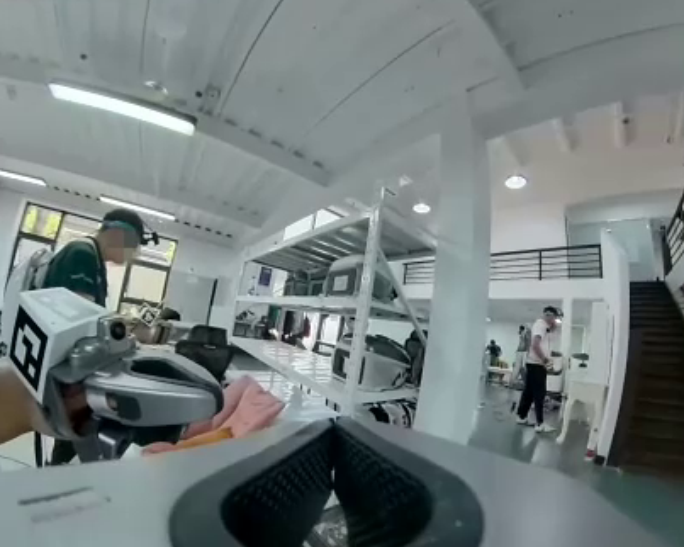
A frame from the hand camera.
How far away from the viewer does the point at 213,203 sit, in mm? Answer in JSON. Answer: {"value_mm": 3938}
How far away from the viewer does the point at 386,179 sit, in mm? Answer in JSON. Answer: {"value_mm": 2316}
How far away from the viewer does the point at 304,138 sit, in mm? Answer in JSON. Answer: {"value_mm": 2301}
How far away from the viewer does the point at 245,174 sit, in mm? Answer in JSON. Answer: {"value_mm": 3084}
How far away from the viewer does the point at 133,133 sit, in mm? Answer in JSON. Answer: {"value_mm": 2233}
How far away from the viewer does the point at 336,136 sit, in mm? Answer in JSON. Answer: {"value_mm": 2230}
